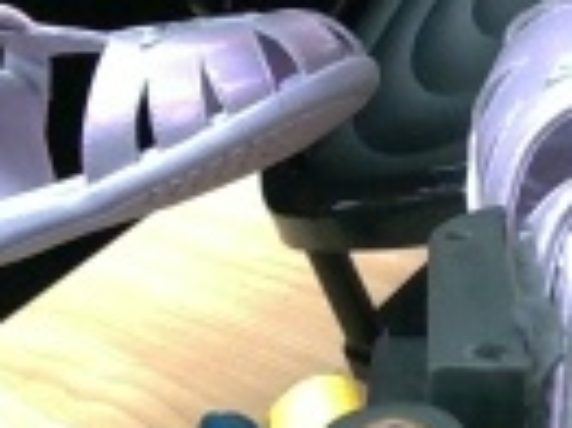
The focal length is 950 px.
How far is it from point (390,10) over to point (233,255)? In inches, please. Reply in plain English. -> That's roughly 8.5 inches.
what's the real distance point (412,32) to point (539,155)
In inches, please. Reply in plain English. -> About 9.1 inches, straight-line.
Which is closer: point (539,155), point (412,32)? Reply in plain English. -> Point (539,155) is the nearer one.
How far are point (294,325) and point (194,141) from each other? In inches, please. Reply in plain English. -> Approximately 8.4 inches.
